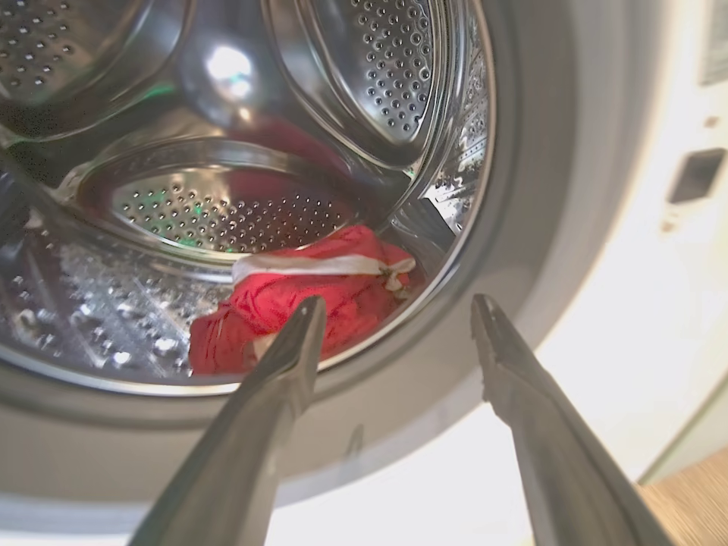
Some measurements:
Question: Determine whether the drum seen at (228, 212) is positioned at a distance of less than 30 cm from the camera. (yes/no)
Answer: No

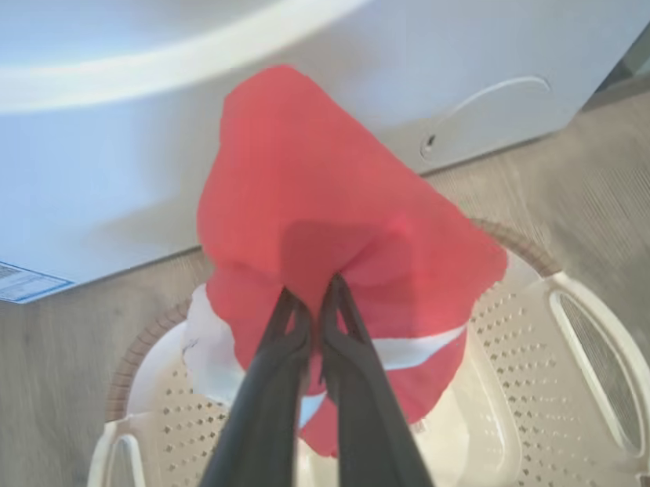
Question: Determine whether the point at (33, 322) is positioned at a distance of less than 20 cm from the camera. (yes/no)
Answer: No

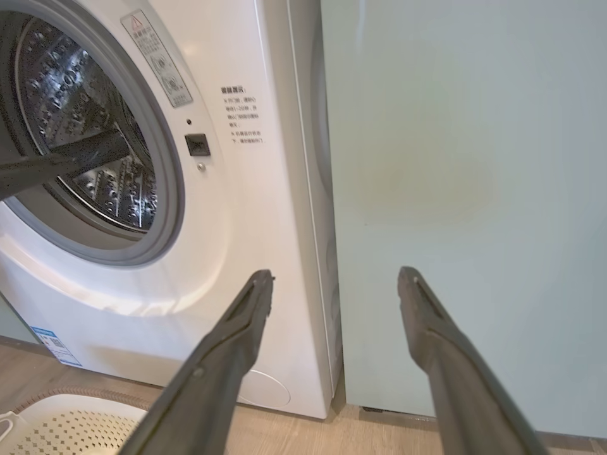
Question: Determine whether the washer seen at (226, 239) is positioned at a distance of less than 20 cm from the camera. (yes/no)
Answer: No

